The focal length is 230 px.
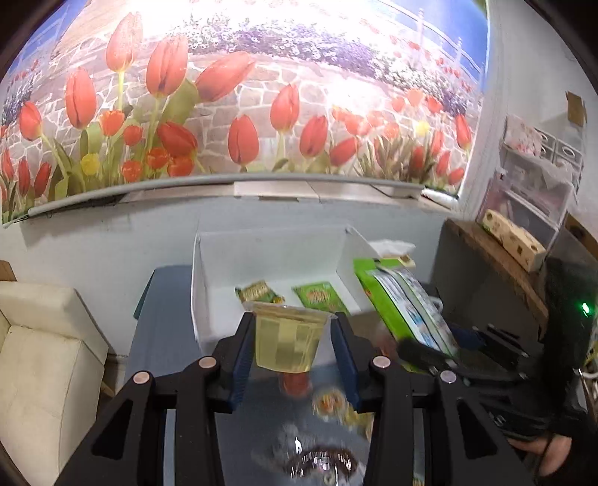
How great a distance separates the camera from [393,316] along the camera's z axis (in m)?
0.16

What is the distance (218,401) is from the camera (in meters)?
0.06

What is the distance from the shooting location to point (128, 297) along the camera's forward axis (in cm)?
54.8

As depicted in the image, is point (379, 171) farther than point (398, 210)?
No

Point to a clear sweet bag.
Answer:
[318,458]

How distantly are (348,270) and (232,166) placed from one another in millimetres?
311

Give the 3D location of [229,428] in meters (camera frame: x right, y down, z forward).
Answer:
(-0.081, 0.211, 0.220)

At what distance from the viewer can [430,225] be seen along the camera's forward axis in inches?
25.54

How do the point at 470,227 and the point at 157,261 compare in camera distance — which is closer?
the point at 157,261

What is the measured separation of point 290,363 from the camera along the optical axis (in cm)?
11.1

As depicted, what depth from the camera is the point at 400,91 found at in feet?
1.28

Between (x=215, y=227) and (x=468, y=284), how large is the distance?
48.25 inches

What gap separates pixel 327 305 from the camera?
15.69 inches

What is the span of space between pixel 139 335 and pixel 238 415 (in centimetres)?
21.1

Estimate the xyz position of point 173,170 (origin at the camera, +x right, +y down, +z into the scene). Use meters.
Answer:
(-0.236, -0.171, 0.380)

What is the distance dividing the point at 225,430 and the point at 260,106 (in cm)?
51.6

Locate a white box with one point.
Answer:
(202, 299)

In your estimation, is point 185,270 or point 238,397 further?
point 185,270

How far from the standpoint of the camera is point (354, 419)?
9.51 inches
